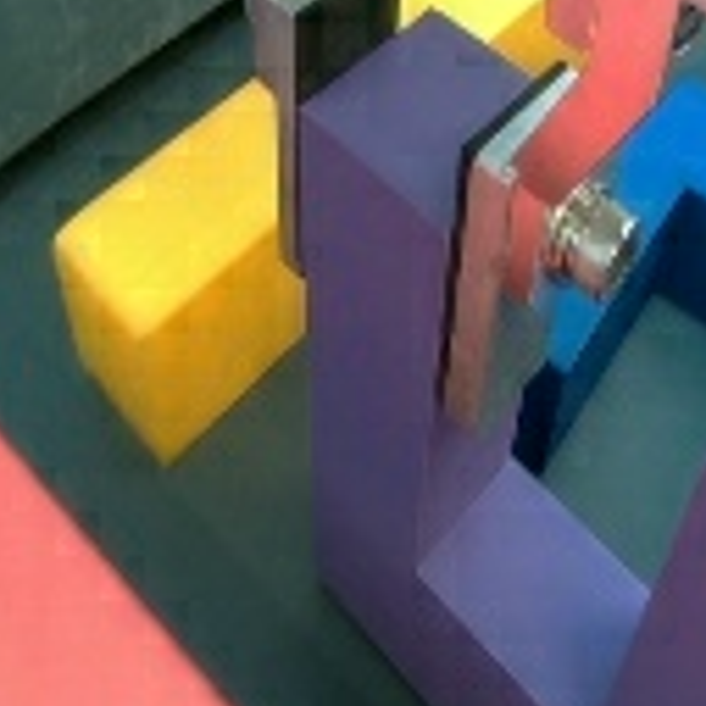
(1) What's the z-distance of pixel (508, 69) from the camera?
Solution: That's 15.3 cm.
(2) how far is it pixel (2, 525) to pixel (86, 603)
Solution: approx 2.1 cm
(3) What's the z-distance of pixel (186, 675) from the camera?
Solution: About 13.8 cm.
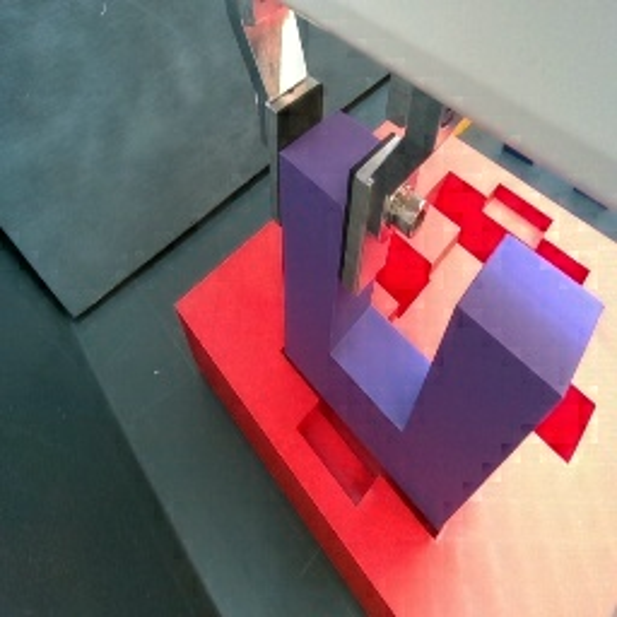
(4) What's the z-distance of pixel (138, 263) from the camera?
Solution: That's 30.7 cm.
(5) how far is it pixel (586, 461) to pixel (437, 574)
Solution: approx 8.8 cm
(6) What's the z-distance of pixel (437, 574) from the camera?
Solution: About 16.1 cm.
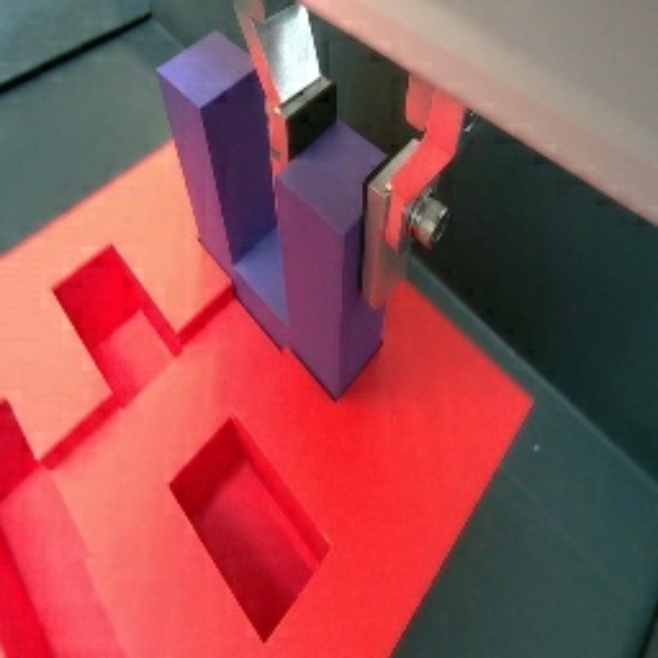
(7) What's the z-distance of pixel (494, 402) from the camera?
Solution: That's 17.8 cm.
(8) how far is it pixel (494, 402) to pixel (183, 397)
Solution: approx 14.2 cm
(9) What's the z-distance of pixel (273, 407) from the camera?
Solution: About 17.6 cm.
